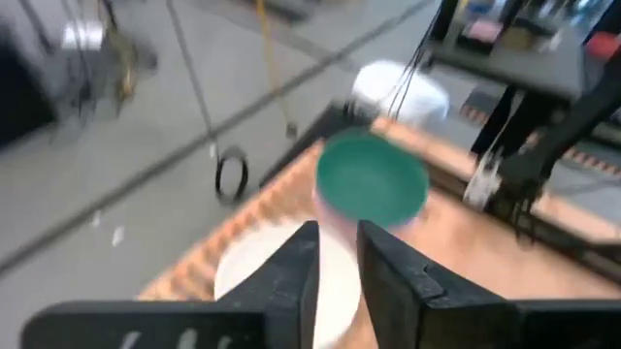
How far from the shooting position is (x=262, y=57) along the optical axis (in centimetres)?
275.7

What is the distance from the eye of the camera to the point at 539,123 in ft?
3.089

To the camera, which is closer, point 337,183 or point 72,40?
point 337,183

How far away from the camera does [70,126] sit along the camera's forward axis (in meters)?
2.017

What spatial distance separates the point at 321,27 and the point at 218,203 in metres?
2.365

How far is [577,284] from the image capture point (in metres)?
0.631

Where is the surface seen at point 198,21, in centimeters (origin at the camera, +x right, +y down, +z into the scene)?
(-114.9, -156.2, 312.5)

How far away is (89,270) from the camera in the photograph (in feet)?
4.637

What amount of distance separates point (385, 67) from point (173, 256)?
133.1 cm

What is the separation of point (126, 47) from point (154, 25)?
524 millimetres

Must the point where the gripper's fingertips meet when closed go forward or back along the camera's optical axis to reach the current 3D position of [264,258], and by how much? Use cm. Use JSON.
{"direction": "forward", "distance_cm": 25.5}

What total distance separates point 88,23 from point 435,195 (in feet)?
10.533

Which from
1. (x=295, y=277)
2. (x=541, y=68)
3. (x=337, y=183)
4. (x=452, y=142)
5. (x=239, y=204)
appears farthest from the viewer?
(x=452, y=142)

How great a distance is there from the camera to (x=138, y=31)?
9.549 ft

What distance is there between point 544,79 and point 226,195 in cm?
145.5

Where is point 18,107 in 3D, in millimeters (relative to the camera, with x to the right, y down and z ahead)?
(-1728, -414, 1827)

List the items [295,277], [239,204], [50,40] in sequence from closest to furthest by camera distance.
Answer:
[295,277] → [239,204] → [50,40]

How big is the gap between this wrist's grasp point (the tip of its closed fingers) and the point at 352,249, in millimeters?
316

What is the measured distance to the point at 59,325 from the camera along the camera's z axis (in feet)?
0.115

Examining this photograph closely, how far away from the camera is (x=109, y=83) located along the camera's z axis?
2.321 m

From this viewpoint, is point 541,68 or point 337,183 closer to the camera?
point 337,183

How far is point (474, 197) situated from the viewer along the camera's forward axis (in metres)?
0.733

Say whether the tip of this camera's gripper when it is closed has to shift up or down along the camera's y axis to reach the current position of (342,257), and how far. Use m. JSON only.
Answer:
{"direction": "down", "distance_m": 0.071}

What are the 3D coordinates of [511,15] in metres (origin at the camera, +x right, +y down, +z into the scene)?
(0.626, -0.513, 0.978)

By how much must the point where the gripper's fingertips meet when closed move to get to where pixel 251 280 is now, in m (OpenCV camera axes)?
(-0.023, 0.002, -0.046)

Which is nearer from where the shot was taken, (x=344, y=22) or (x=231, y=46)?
(x=231, y=46)

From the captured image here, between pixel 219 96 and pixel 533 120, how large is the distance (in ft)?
6.617
